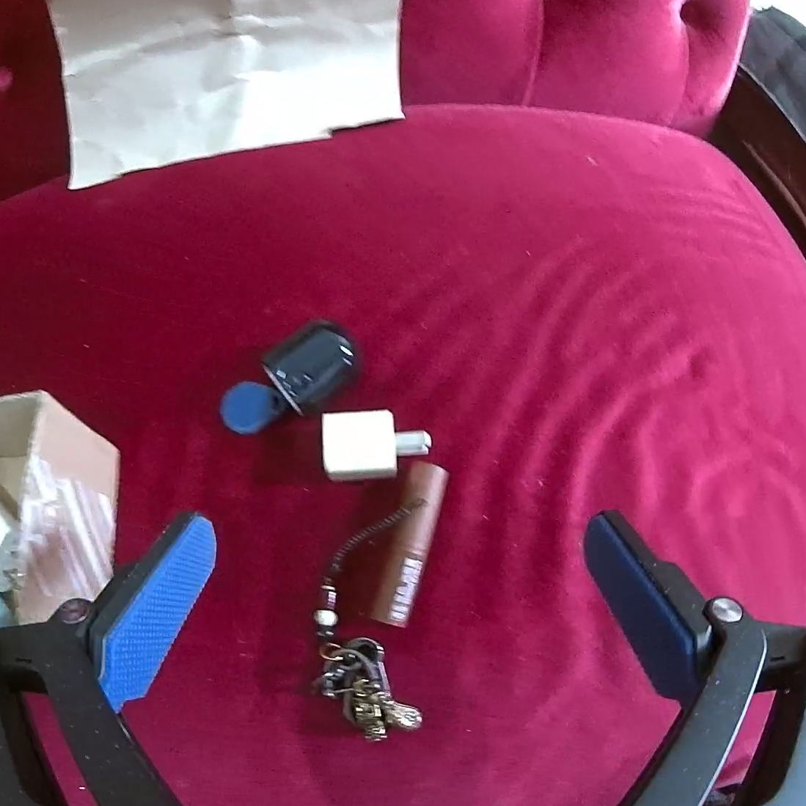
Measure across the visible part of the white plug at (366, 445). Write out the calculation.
Physical span ≈ 4.7 cm
Edge pixels: (322, 448), (430, 442)
Span in pixels = sqrt((430 - 322)^2 + (448 - 442)^2) = 108 px
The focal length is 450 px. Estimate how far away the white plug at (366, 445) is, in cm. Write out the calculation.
Distance = focal length * physical span / span in pixels = 450 * 4.7 / 108 = 19.6 cm
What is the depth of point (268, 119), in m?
0.318
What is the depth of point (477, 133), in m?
0.331
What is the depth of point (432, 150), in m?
0.316
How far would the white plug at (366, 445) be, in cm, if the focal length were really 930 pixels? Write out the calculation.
Distance = focal length * physical span / span in pixels = 930 * 4.7 / 108 = 40.5 cm
